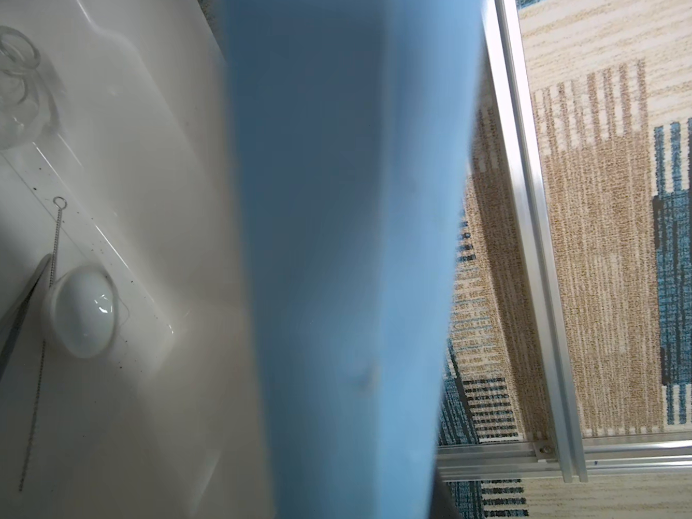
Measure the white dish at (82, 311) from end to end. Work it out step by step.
Actual size ≈ 6.5 cm
Endpoints: (71, 270), (88, 358)
Apparent size = √((88 − 71)² + (358 − 270)²) = 90 px
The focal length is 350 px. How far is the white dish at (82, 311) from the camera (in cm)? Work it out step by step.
Depth = focal length × actual size / apparent size = 350 × 6.5 / 90 = 25.3 cm
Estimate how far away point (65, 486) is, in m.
0.251
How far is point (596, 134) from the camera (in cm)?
36.7
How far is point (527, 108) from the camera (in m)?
0.325
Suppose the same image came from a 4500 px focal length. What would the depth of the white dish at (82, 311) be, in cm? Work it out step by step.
Depth = focal length × actual size / apparent size = 4500 × 6.5 / 90 = 325.0 cm
